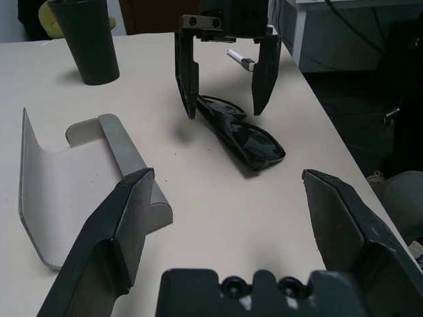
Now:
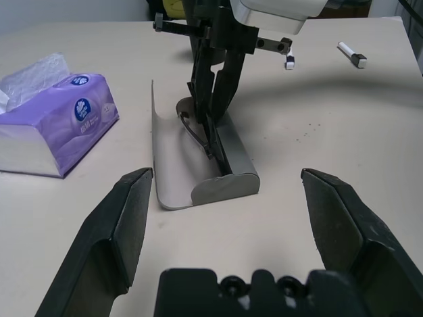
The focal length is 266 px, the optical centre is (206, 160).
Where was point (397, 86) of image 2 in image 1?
[285, 84]
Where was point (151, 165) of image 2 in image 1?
[40, 215]
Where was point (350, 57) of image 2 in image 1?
[240, 61]
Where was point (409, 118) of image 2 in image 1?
[302, 112]
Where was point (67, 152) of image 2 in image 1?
out of view
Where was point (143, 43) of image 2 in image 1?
[17, 66]
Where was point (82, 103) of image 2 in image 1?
out of view
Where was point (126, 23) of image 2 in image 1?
out of view
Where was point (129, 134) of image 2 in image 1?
[5, 180]
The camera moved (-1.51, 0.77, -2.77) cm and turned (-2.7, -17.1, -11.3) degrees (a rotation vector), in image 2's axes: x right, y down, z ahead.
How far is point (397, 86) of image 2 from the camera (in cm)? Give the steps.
Same point in image 1: (285, 84)
Lens distortion: small
Corrected for the turn = (285, 84) rotated by (2.7, 17.1, 11.3) degrees = (403, 85)
Parallax in x = 403 − 397 = 6 px, too small to triangulate
Estimated depth ≈ 34.8 cm
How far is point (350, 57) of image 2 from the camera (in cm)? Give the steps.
Same point in image 1: (240, 61)
Lens distortion: small
Corrected for the turn = (240, 61) rotated by (2.7, 17.1, 11.3) degrees = (351, 54)
Parallax in y = 54 − 57 = -3 px, too small to triangulate
Estimated depth ≈ 43.9 cm
